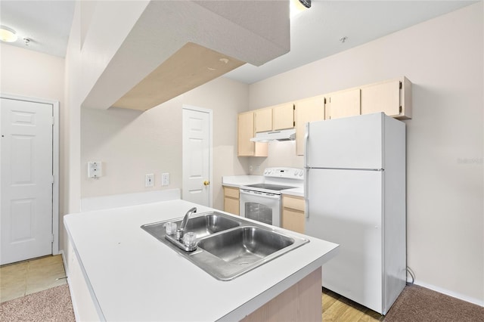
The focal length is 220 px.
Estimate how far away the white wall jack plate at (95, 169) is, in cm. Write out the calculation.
Endpoints: (94, 161), (94, 178)
Physical size ~ 13.7 cm
Apparent size = 178 - 161 = 17 px
Depth = focal length * physical size / apparent size = 220 * 13.7 / 17 = 177.3 cm
